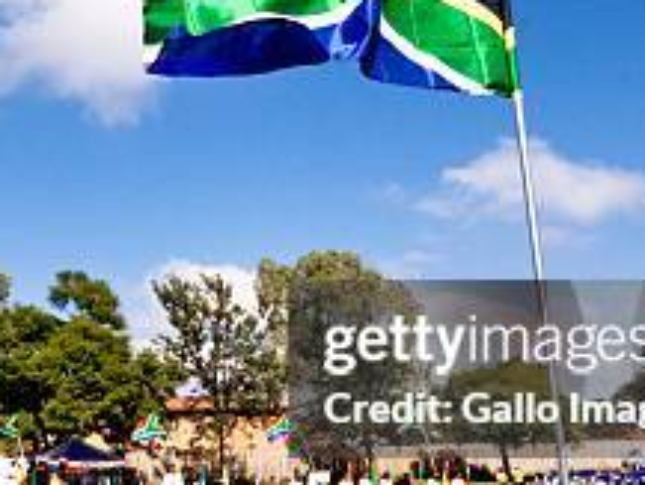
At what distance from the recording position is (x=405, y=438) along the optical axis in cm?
6819

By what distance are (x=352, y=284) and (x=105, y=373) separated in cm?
1472

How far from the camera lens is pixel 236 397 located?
62753 mm

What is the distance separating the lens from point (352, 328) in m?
65.3

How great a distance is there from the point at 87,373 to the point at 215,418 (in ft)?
26.5

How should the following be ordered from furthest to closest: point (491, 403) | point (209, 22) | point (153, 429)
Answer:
point (491, 403) > point (153, 429) > point (209, 22)

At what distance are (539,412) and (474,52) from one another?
6078cm

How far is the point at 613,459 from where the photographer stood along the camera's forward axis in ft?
262

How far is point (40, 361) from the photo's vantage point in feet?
216

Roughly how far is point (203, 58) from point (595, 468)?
67.5m

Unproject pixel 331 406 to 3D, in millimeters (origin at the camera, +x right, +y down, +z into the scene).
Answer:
(358, 8653, 64412)

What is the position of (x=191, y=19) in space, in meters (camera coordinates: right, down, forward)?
(-0.85, -1.45, 7.67)

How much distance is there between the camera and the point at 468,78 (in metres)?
7.48

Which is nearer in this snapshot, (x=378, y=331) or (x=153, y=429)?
(x=153, y=429)

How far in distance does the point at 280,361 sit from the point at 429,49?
5619cm

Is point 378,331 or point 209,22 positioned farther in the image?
point 378,331

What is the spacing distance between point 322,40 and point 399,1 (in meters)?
0.55

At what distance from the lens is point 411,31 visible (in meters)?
7.75

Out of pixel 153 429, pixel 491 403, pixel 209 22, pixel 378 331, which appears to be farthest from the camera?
pixel 491 403

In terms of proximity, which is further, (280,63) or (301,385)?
(301,385)

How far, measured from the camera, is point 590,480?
60664mm

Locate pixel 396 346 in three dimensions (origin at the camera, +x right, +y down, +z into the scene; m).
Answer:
(3.69, 5.35, 63.21)

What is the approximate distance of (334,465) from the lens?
58393 mm
